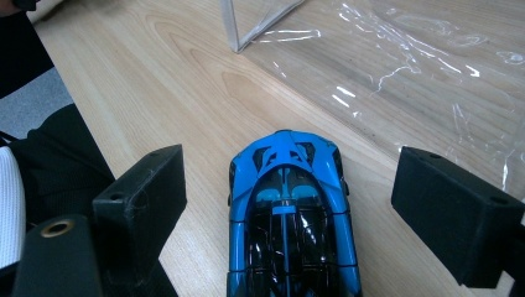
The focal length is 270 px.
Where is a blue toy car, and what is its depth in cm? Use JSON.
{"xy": [292, 249], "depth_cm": 12.0}
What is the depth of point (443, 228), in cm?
7.5
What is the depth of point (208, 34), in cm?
28.9
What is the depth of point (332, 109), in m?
0.200
